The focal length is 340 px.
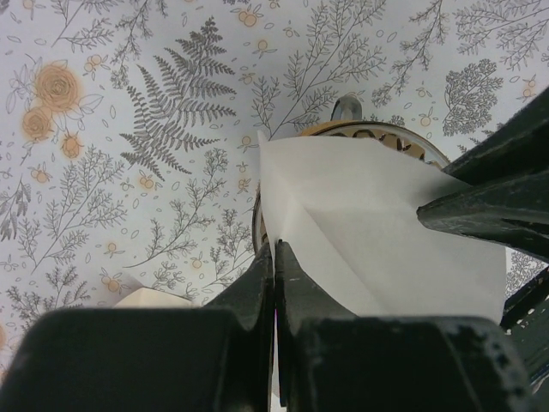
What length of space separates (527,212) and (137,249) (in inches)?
13.34

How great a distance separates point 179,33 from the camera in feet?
1.014

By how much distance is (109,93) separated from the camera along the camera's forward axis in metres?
0.320

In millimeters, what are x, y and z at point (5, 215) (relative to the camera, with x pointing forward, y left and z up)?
(343, 282, -8)

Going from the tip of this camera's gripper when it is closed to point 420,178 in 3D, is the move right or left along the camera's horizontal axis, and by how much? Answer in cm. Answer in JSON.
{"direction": "right", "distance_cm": 5.6}

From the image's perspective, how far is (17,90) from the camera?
1.054 feet

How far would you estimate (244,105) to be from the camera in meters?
0.318

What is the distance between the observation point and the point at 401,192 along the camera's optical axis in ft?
0.449

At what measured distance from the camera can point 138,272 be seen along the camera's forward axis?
13.75 inches

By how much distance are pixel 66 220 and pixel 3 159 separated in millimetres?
85

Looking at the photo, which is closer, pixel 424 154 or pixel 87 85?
pixel 424 154

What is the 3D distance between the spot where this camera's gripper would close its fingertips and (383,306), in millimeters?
60

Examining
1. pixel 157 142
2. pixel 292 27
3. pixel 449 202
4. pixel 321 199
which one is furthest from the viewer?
pixel 157 142

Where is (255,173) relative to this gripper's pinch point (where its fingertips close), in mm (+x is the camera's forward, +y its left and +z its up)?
(182, 22, 52)

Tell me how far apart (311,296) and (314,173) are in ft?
0.206

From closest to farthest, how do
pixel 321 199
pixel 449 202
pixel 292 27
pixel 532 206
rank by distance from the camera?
1. pixel 532 206
2. pixel 449 202
3. pixel 321 199
4. pixel 292 27

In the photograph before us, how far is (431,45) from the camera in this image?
30.5 centimetres

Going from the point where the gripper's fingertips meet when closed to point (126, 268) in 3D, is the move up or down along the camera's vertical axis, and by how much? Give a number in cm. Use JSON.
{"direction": "down", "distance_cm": 4.4}

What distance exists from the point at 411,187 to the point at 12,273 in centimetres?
40.9

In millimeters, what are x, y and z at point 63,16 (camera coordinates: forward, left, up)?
(309, 201, 177)

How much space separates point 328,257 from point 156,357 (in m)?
0.132

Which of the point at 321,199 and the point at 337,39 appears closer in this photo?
the point at 321,199

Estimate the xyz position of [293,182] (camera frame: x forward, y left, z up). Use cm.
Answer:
(14.0, -0.6, 1.0)

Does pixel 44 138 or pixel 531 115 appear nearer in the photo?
pixel 531 115

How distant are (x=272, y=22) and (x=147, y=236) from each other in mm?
239

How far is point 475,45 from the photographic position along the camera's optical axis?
30.4cm

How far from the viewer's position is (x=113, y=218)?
0.340 meters
